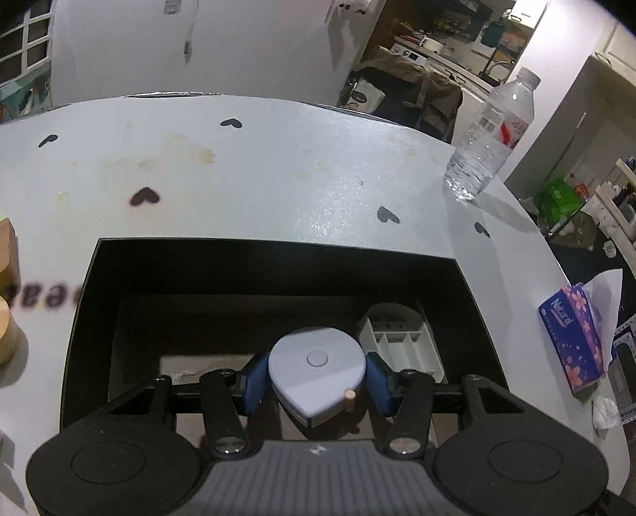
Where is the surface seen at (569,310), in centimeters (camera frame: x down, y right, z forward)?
(2.5, 28.9, 25.0)

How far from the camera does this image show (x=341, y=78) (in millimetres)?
906

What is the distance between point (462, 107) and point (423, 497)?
2274 mm

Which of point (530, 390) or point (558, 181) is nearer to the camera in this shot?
point (530, 390)

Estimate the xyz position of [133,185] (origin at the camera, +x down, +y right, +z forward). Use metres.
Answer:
(-0.095, -0.169, 0.222)

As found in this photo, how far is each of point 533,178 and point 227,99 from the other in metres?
1.784

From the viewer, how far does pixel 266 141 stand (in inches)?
12.53

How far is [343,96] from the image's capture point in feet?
3.174

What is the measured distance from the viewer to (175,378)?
5.81 inches

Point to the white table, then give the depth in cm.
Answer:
(278, 159), 30.1 cm

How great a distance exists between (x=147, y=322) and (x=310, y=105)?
1.394ft

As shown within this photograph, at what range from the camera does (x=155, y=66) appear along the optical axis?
0.686 metres

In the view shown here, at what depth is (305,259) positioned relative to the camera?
14.7 centimetres

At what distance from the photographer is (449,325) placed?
17.0cm

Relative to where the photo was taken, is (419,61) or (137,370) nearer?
(137,370)

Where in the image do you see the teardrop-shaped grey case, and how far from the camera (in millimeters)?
(317, 367), 147 millimeters

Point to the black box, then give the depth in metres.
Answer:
(278, 254), 0.140 metres

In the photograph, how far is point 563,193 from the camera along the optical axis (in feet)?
4.217

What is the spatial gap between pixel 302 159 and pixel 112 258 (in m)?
0.254

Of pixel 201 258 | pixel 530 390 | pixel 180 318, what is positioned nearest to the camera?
pixel 201 258
